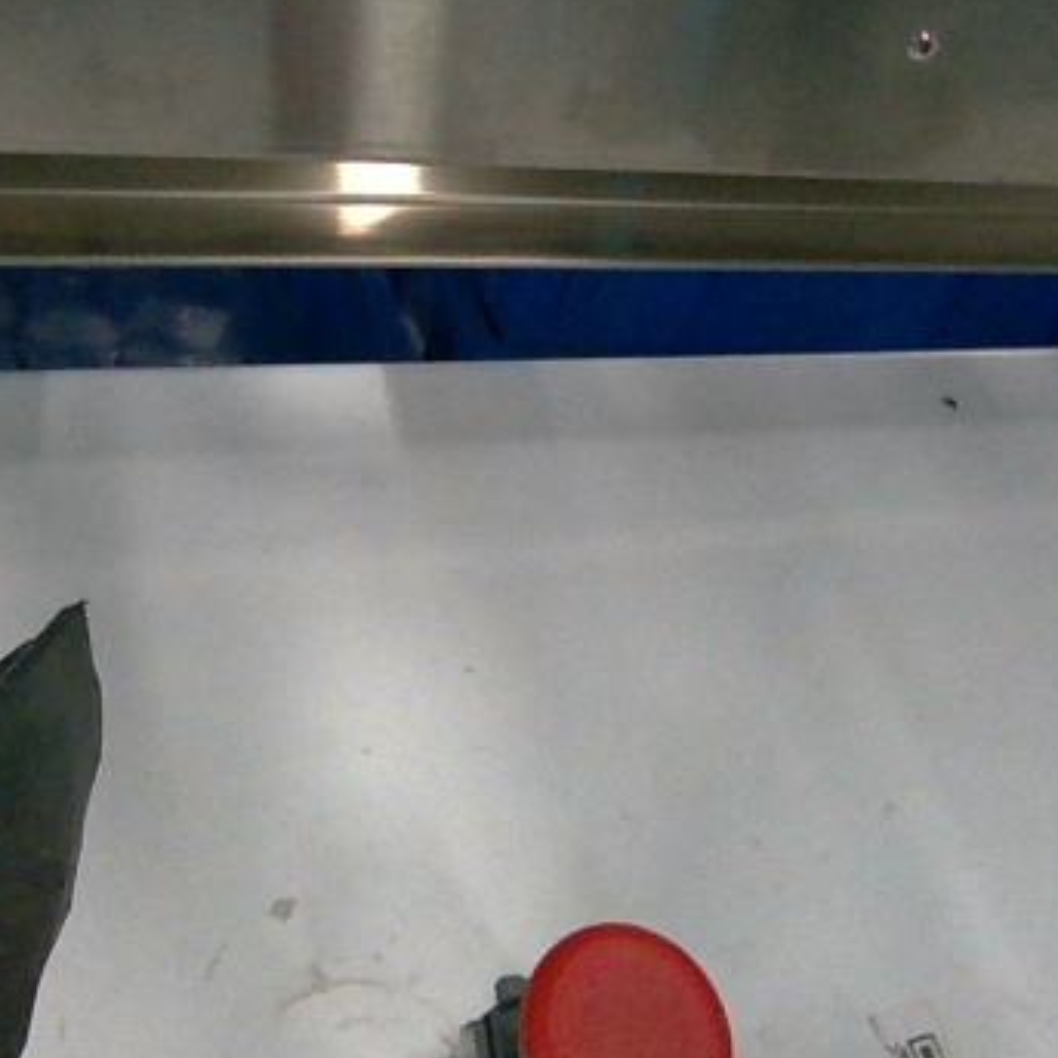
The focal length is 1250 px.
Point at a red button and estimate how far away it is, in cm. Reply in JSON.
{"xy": [627, 1037], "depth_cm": 21.0}
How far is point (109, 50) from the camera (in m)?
0.264
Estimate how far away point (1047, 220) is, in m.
0.381
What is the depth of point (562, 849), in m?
0.311
